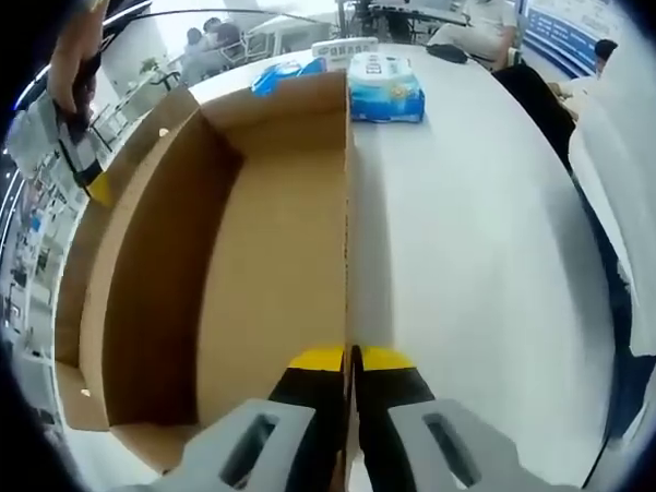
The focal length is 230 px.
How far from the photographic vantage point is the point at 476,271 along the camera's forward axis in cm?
15.3

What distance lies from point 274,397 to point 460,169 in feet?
0.791

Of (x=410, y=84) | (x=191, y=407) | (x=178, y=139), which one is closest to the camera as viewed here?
(x=191, y=407)

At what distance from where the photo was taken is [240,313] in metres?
0.161

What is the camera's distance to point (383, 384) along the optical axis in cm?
7.2

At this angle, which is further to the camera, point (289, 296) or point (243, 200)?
point (243, 200)

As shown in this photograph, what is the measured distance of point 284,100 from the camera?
17.9 cm

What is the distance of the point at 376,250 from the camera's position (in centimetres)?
17.6

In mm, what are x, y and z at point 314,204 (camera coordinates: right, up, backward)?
(-11, 35, -192)

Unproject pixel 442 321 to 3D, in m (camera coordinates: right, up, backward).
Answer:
(0.081, -0.055, -0.143)

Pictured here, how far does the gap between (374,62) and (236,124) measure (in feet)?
0.612

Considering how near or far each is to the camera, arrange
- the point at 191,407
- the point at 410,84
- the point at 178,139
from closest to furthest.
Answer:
the point at 191,407
the point at 178,139
the point at 410,84

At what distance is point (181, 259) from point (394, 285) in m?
0.173

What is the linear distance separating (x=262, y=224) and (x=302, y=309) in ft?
0.272

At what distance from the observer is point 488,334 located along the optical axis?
5.15 inches

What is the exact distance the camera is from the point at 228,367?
0.143m

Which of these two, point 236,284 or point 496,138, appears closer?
point 236,284

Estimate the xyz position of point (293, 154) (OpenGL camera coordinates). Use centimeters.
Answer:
(-3.8, 9.6, -22.6)

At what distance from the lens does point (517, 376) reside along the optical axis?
0.108 m

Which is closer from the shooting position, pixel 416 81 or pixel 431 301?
pixel 431 301

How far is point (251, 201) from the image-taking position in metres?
0.207

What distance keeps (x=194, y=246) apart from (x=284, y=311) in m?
0.103

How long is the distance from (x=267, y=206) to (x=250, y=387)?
15.1cm
